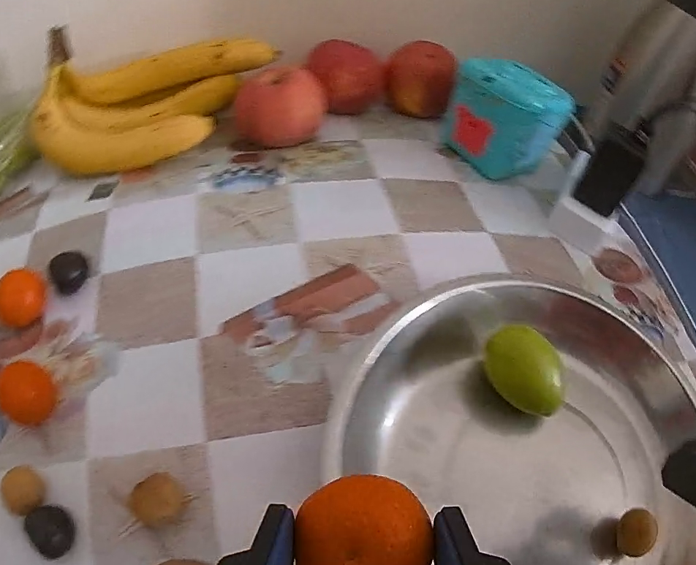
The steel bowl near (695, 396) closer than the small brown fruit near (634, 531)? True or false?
false
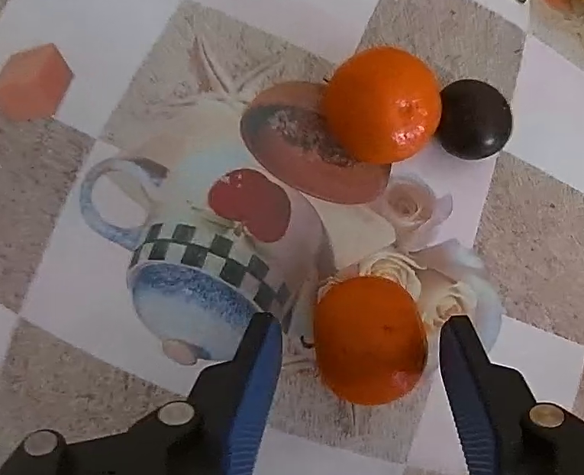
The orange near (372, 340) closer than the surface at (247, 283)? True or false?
true
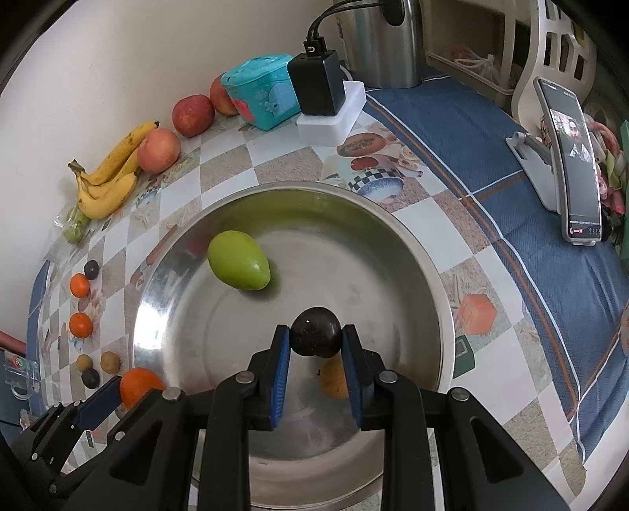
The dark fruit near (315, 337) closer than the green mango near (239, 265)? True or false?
true
